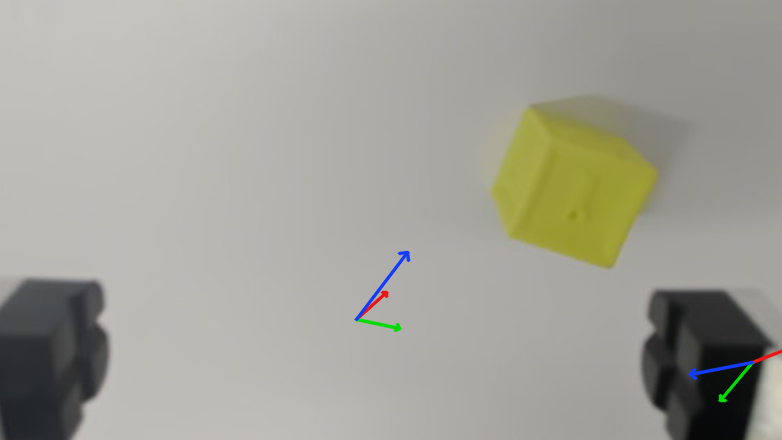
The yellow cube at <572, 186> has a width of 7cm.
